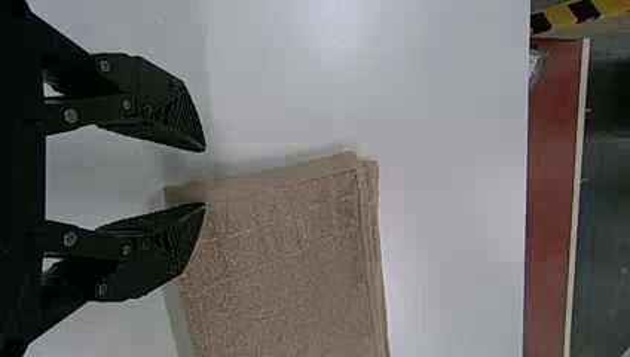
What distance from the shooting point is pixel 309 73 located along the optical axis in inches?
9.89

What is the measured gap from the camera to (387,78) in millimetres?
288

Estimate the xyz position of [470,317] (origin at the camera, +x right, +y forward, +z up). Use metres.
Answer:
(0.194, 0.400, -0.176)

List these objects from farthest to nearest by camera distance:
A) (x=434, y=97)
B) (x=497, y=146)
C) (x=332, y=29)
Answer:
(x=497, y=146) > (x=434, y=97) > (x=332, y=29)

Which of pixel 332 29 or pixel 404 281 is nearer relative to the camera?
pixel 332 29

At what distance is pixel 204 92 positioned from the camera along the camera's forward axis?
220 millimetres

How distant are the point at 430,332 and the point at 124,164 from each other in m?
0.35

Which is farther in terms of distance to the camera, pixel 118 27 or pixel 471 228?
pixel 471 228

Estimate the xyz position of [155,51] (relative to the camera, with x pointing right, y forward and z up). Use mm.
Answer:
(-102, 204, 80)

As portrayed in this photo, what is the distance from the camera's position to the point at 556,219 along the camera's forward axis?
236.9 centimetres

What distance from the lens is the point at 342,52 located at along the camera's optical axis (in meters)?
0.26

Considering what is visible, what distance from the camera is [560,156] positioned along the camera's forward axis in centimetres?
229.1

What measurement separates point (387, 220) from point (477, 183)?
0.459 ft

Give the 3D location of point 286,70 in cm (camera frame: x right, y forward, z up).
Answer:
(-2.2, 24.2, 8.0)

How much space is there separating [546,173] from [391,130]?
8.008 ft

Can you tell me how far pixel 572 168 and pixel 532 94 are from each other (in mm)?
852

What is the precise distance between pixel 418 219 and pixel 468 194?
8.2 centimetres

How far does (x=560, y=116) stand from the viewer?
2.22 meters

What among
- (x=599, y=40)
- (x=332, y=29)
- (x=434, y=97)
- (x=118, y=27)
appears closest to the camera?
(x=118, y=27)

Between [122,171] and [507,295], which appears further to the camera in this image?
[507,295]

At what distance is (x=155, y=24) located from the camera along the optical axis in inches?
7.94

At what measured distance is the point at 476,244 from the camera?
38.6 cm

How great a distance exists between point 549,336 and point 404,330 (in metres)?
2.99
